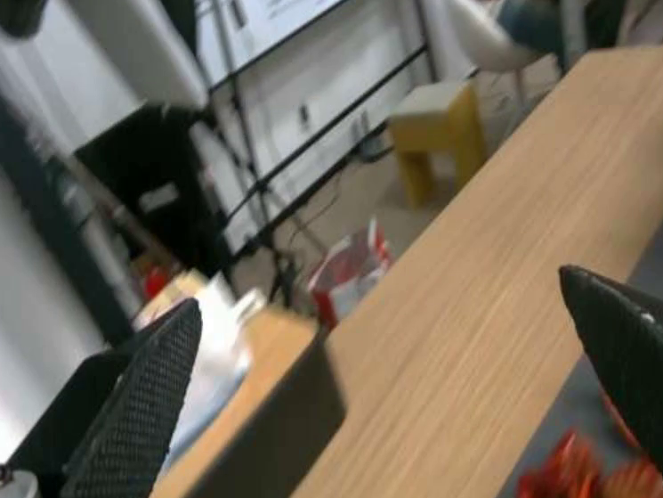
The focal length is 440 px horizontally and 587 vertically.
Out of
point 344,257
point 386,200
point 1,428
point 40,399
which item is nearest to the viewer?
point 1,428

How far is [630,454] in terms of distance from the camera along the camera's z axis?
273 millimetres

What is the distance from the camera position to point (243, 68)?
2180 mm

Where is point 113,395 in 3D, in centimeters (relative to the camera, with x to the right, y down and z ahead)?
(-4.2, 2.1, 8.3)

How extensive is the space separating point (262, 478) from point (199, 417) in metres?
0.061

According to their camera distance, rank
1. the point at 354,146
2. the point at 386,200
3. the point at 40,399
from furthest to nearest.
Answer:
the point at 354,146 > the point at 386,200 > the point at 40,399

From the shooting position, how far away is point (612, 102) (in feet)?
1.925

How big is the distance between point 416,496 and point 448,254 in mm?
243

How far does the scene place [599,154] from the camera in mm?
513

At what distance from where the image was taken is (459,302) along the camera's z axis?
0.444 meters

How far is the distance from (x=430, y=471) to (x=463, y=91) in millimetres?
1663

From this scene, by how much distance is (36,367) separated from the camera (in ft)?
1.333

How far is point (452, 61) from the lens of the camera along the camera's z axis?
2830mm

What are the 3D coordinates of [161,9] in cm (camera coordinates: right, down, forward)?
(-33.8, -35.8, 86.8)

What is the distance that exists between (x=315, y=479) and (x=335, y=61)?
2524 millimetres

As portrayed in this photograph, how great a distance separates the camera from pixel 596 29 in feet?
4.441

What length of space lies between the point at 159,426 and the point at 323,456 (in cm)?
30.6

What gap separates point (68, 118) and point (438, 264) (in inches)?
86.41

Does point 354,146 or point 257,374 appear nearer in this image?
point 257,374

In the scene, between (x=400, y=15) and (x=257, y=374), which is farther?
(x=400, y=15)

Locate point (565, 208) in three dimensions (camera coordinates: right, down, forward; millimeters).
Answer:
(260, -33, 472)

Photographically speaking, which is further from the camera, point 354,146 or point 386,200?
point 354,146

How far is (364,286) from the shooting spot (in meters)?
1.470
